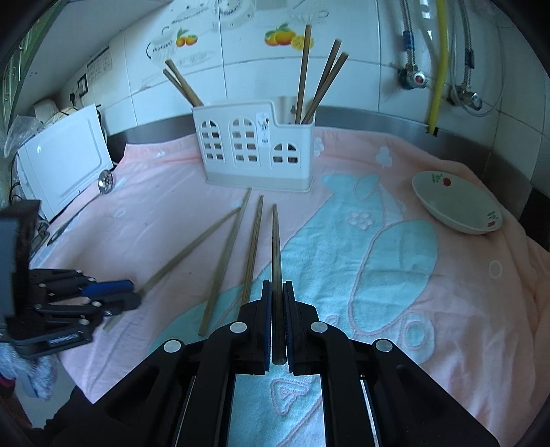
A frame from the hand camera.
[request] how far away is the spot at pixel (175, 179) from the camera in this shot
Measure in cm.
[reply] 39.3 cm
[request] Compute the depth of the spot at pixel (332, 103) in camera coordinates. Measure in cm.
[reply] 35.9 cm
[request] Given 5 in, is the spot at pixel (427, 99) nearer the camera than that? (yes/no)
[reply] No
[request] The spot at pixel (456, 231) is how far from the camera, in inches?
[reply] 8.9 in
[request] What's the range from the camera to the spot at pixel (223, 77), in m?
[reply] 0.367 m
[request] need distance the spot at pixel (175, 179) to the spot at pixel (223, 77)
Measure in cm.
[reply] 25.6 cm
